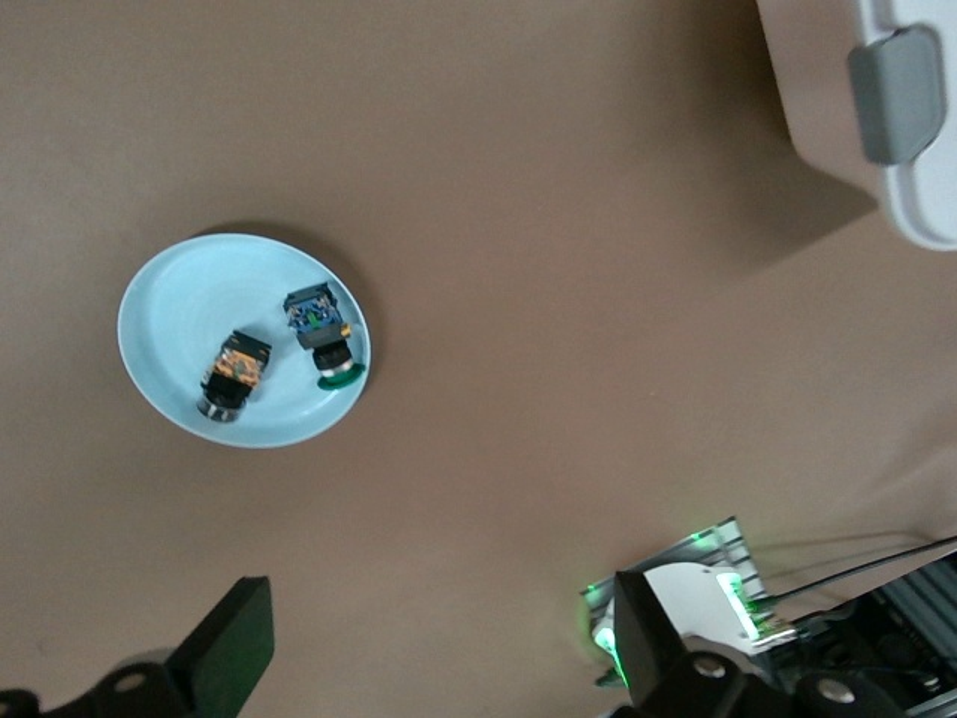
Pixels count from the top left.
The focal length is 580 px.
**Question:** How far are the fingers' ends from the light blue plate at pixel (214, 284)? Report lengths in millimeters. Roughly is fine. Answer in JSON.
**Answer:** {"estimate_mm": 358}

